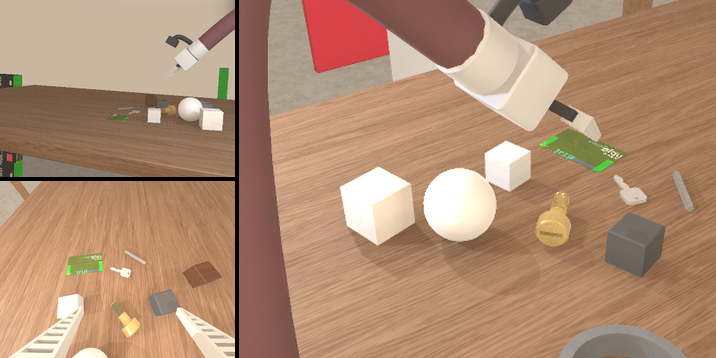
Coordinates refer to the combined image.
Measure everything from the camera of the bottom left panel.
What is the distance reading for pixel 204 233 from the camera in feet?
0.956

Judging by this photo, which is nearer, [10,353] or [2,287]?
[10,353]

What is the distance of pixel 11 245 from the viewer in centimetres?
27.0

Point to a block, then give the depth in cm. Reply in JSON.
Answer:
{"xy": [163, 302], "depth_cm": 16.5}

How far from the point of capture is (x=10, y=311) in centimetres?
19.1

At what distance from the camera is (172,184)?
0.433 meters

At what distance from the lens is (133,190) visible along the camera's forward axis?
40.8cm

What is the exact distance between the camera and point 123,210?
34.4cm

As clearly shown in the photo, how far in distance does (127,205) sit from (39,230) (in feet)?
1.012

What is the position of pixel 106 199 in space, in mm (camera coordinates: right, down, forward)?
(-41, -273, 377)

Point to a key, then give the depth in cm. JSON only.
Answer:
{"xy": [122, 271], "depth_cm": 22.8}

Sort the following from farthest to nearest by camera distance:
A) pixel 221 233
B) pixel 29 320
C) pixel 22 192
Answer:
pixel 22 192 → pixel 221 233 → pixel 29 320

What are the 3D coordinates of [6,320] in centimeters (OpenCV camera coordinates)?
(-21.2, 9.7, 18.4)

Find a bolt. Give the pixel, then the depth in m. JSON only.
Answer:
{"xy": [125, 320], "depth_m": 0.164}

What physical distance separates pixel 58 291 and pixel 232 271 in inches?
16.23

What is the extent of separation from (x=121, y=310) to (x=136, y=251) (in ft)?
0.517

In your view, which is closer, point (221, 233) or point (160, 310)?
point (160, 310)

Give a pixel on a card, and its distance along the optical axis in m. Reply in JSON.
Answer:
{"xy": [84, 264], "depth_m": 0.240}

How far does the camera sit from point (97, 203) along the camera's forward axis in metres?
0.365

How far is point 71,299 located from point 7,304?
15.0 centimetres

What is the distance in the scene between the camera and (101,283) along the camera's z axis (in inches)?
8.58
